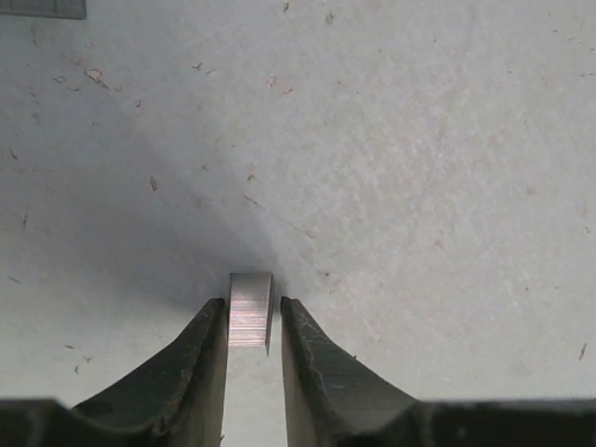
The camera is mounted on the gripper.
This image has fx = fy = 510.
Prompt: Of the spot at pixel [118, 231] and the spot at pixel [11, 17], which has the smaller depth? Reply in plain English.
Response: The spot at pixel [11, 17] is closer.

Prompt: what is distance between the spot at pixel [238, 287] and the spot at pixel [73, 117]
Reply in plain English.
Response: About 6.2 cm, straight-line.

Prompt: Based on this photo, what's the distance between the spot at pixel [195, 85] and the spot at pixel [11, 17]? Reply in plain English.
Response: I'd say 4.3 cm.

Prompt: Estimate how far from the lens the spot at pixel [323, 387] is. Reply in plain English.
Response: It's 8.1 cm away.

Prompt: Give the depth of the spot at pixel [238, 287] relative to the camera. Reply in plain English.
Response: Looks like 14.4 cm.

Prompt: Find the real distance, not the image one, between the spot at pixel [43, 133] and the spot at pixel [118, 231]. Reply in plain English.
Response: The distance is about 3.1 cm.

